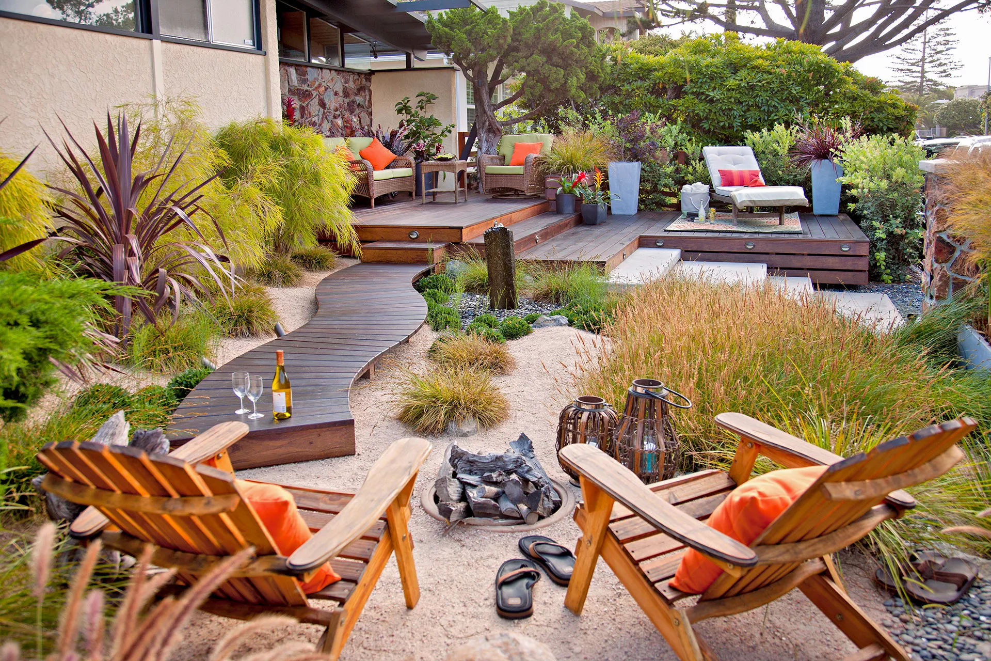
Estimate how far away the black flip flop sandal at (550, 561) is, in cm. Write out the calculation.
Edge pixels: (520, 538), (568, 582)
Physical size ~ 22.8 cm
Apparent size = sqrt((568 - 520)**2 + (582 - 538)**2) = 65 px
Focal length ~ 720 px
Depth = focal length * physical size / apparent size = 720 * 22.8 / 65 = 252.6 cm
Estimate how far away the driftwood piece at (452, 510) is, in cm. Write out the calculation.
Edge pixels: (438, 511), (471, 511)
Physical size ~ 12.6 cm
Apparent size = 471 - 438 = 33 px
Depth = focal length * physical size / apparent size = 720 * 12.6 / 33 = 274.9 cm
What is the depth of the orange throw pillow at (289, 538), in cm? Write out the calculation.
Edge pixels: (251, 481), (322, 589)
Physical size ~ 31.4 cm
Apparent size = sqrt((322 - 251)**2 + (589 - 481)**2) = 129 px
Depth = focal length * physical size / apparent size = 720 * 31.4 / 129 = 175.3 cm
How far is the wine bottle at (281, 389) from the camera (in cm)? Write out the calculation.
Edge pixels: (280, 350), (283, 419)
Physical size ~ 31.7 cm
Apparent size = sqrt((283 - 280)**2 + (419 - 350)**2) = 69 px
Depth = focal length * physical size / apparent size = 720 * 31.7 / 69 = 330.8 cm
